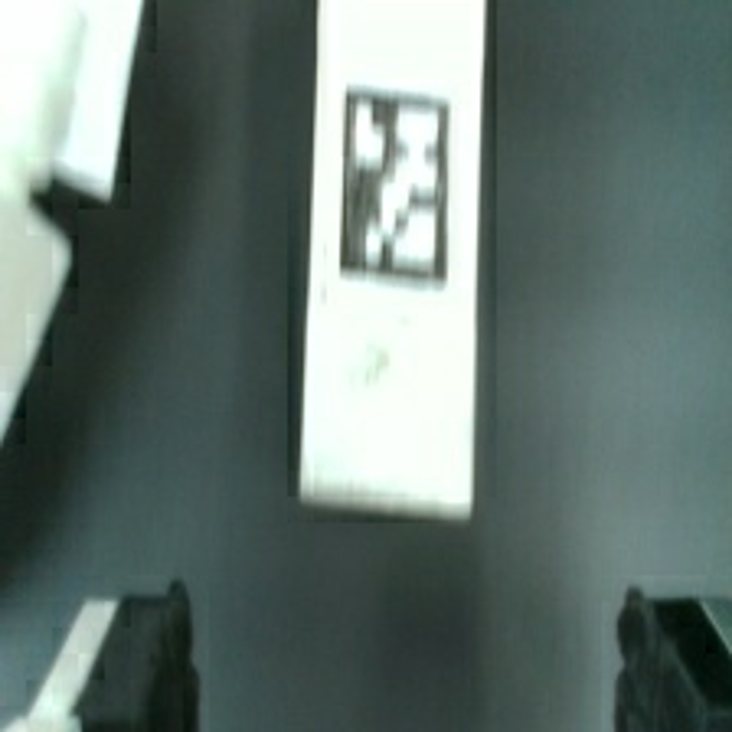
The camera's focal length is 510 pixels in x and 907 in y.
Query: How far does the spot at pixel <302, 122> lie from the point of view of this shot (centimetres)?
Result: Approx. 12.5 cm
Query: So is the spot at pixel <348, 256> further from the camera than 4 cm, would you say? (Y/N)
Result: Y
Query: how far away is the spot at pixel <302, 122> from the spot at pixel <276, 256>
In centimetres, please.
Result: Approx. 2.0 cm
Query: How much distance separates the camera from the spot at pixel <276, 256> (centimetres)?
Result: Approx. 12.2 cm
Query: Does the camera see the spot at pixel <387, 377> at a greater distance than the spot at pixel <53, 207>? (Y/N)
Result: N
Query: Is the spot at pixel <400, 76> less than 20 cm away from where the picture was taken? (Y/N)
Result: Y
